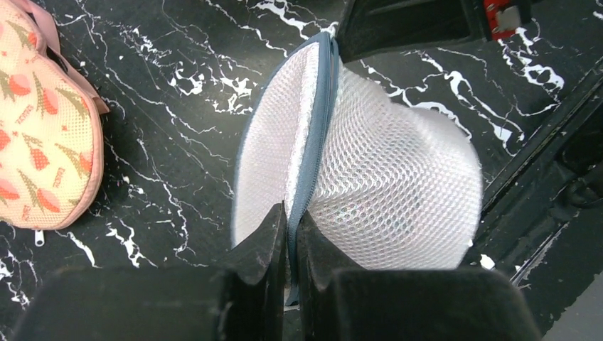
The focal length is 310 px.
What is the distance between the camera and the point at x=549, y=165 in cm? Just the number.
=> 32.0
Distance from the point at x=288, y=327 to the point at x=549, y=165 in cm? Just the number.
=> 32.4
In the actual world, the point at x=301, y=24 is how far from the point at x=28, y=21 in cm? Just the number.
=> 30.6
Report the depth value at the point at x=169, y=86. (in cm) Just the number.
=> 35.6
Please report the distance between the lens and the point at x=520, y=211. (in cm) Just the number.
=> 31.9
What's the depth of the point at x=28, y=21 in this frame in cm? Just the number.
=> 34.0
